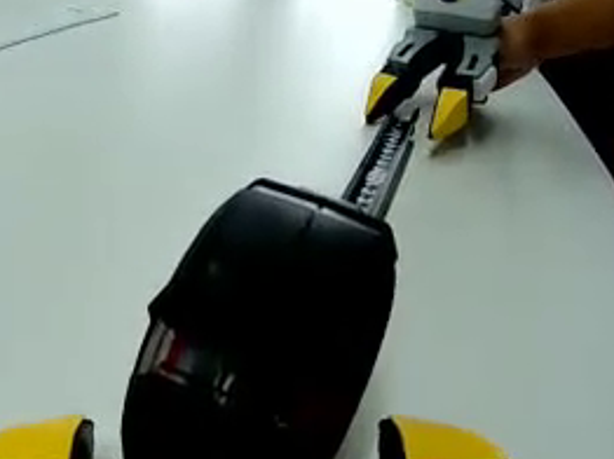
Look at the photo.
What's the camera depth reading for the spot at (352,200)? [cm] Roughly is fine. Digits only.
26
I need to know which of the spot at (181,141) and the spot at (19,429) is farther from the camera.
spot at (181,141)
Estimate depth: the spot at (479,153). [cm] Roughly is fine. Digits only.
40
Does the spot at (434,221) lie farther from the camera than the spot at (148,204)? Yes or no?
yes
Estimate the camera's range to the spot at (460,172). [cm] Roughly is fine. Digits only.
35
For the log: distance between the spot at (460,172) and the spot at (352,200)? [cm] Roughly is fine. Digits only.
13
